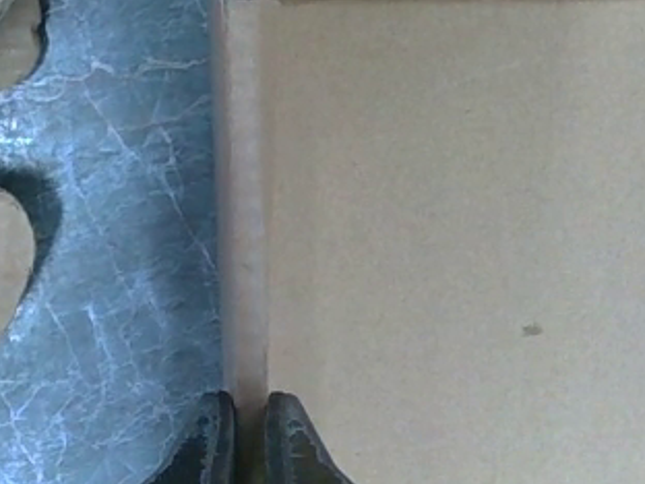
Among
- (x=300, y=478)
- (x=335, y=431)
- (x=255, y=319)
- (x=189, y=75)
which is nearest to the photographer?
(x=300, y=478)

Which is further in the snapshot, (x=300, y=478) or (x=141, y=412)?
(x=141, y=412)

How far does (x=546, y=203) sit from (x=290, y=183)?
0.056 m

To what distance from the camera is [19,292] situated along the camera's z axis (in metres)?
0.170

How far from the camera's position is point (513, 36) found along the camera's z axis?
0.188 metres

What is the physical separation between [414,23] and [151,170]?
0.061 m

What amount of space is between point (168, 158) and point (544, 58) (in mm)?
80

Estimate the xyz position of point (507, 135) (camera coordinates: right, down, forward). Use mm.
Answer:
(38, -22, 192)

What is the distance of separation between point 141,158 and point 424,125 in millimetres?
59

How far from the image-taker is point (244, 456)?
4.90 inches

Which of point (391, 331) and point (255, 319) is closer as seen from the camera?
point (255, 319)

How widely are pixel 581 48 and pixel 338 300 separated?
0.238 feet

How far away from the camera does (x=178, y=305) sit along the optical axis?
7.54 inches

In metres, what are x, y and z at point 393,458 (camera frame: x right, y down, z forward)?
(0.016, 0.050, 0.206)

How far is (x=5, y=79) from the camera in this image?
6.77 inches

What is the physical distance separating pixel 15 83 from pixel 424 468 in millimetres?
123

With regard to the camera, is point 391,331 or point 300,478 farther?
point 391,331

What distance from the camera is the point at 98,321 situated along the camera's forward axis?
19.0 centimetres

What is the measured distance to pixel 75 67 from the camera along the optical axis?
0.581 feet

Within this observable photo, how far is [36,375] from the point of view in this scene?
0.190 meters

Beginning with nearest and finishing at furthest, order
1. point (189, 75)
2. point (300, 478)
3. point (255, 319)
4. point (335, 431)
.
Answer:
point (300, 478), point (255, 319), point (189, 75), point (335, 431)

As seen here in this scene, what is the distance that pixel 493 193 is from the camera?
195 mm

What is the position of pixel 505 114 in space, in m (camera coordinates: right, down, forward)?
(0.038, -0.026, 0.191)
